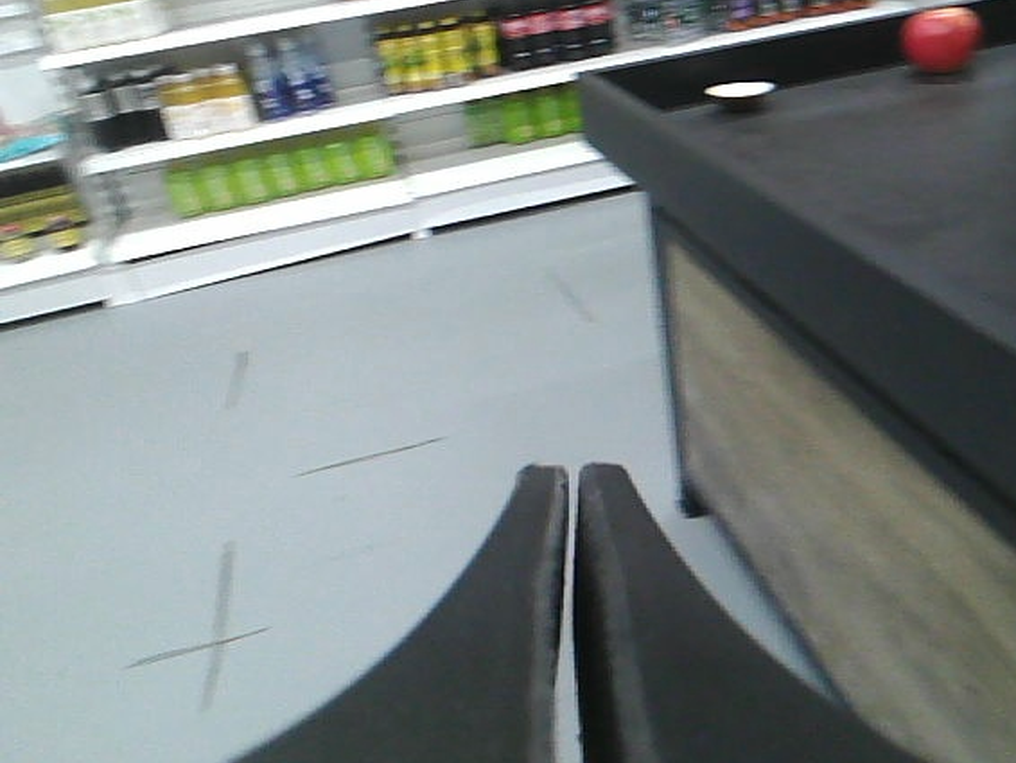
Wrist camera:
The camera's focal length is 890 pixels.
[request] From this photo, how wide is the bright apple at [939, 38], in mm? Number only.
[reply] 107
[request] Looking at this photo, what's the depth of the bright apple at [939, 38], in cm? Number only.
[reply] 123
